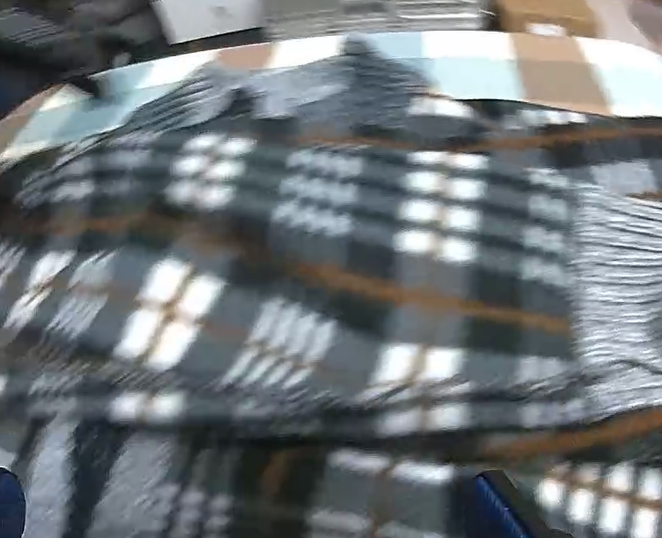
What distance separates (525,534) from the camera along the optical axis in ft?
0.270

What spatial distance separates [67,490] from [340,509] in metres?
0.107

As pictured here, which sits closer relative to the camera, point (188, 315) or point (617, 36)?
point (188, 315)

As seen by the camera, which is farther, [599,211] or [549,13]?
[549,13]

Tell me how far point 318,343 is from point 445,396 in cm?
5.2

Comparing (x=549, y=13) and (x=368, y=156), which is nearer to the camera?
(x=368, y=156)

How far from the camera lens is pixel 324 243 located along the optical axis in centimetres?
21.1

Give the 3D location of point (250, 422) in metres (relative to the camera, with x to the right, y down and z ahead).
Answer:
(-0.029, 0.056, 0.184)

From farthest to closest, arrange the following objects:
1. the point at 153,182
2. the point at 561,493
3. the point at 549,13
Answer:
the point at 549,13
the point at 153,182
the point at 561,493

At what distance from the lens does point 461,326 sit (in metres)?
0.185

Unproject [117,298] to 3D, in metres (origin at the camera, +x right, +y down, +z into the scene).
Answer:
(-0.095, 0.013, 0.221)

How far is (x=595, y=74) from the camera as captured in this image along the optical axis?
12.72 inches

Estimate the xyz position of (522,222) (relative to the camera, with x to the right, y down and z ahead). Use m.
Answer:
(0.076, -0.019, 0.199)

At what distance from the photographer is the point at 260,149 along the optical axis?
0.809 ft

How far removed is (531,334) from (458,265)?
3.9 cm

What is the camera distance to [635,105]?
0.295 metres

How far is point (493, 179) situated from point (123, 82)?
0.359 meters

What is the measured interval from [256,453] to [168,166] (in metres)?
0.151

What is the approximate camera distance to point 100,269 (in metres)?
0.232

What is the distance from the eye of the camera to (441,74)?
340 millimetres

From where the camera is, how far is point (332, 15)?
3.339 ft

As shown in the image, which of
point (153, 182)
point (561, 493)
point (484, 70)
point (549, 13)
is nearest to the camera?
point (561, 493)

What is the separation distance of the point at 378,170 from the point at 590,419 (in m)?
0.131
